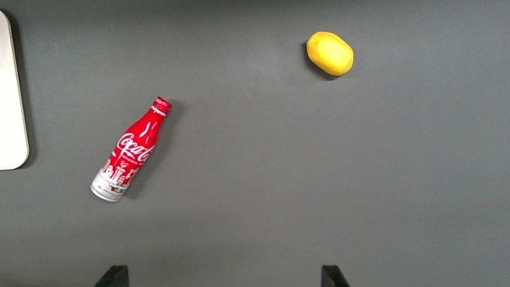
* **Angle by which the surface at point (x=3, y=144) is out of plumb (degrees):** 89°
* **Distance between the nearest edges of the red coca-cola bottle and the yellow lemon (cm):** 23 centimeters
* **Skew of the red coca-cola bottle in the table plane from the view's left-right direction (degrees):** 54°
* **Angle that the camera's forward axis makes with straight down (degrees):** 7°
